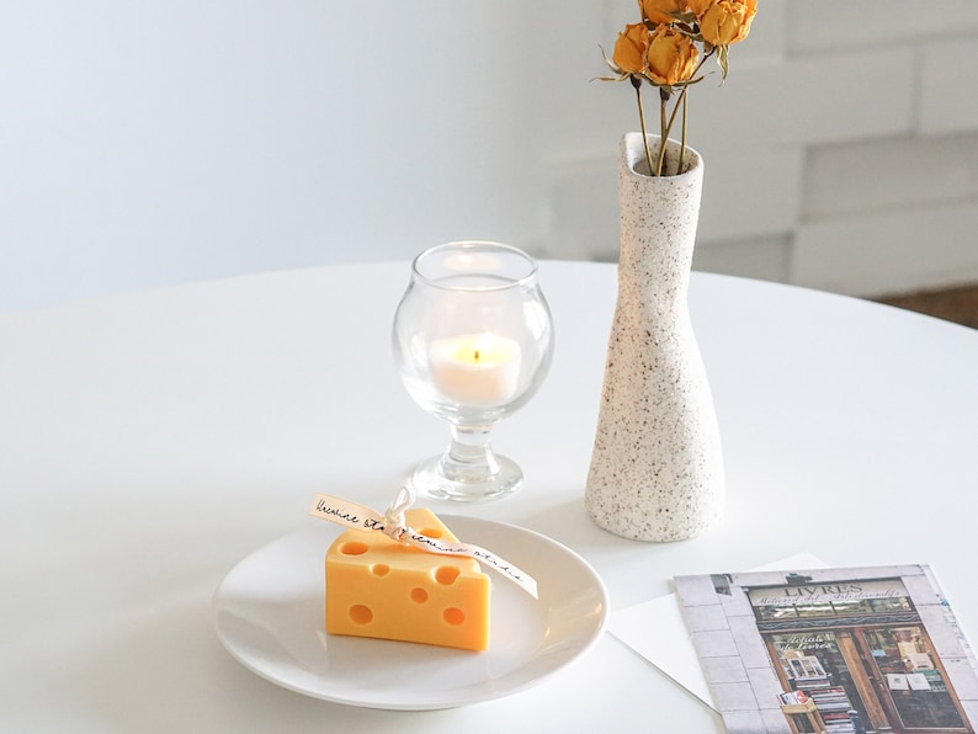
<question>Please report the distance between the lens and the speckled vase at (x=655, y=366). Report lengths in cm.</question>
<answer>84.7cm</answer>
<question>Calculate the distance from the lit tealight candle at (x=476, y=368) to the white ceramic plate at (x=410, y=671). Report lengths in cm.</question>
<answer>15.6cm</answer>
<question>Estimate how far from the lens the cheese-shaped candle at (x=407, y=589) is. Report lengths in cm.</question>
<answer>76.6cm</answer>
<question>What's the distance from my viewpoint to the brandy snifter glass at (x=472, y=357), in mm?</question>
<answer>865mm</answer>
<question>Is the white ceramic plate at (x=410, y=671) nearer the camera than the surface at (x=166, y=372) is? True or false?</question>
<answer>true</answer>
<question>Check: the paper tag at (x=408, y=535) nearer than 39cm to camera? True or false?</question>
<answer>false</answer>
